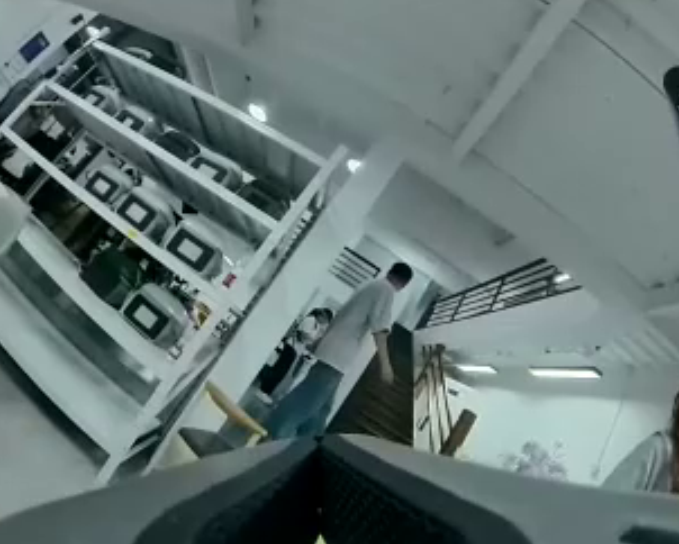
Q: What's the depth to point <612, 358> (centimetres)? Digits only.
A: 373.9
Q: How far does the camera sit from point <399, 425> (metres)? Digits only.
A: 4.925
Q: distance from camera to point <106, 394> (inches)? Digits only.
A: 68.8
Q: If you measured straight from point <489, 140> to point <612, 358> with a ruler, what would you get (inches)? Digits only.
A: 136.2
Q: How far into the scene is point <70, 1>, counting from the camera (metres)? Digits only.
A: 2.934
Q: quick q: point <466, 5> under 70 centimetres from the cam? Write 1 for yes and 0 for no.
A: 0
